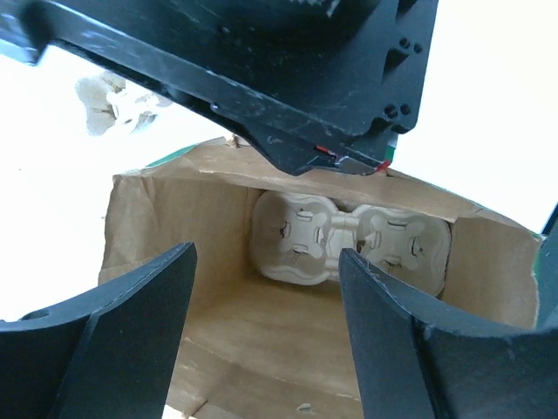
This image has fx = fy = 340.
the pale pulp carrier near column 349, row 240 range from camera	0.371 m
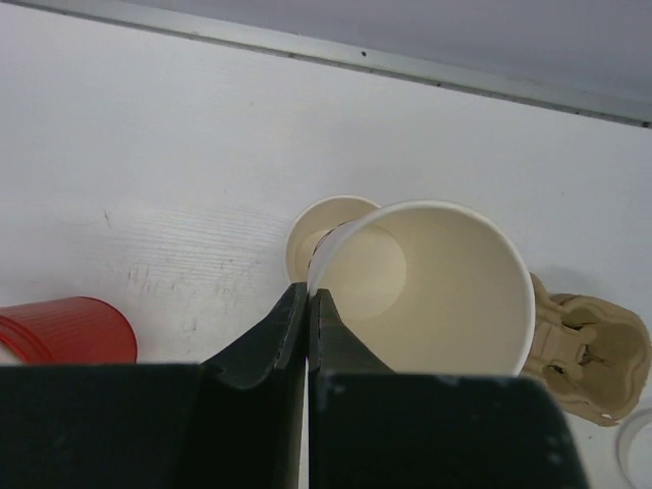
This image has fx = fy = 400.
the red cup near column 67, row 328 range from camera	0.282 m
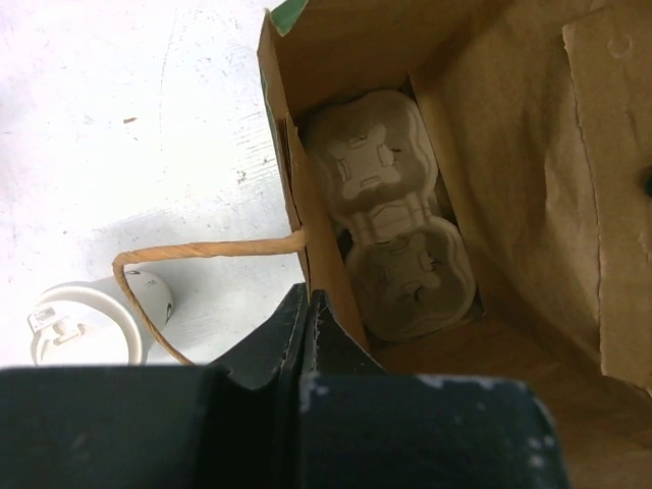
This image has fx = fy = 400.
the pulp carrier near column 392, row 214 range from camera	0.338 m
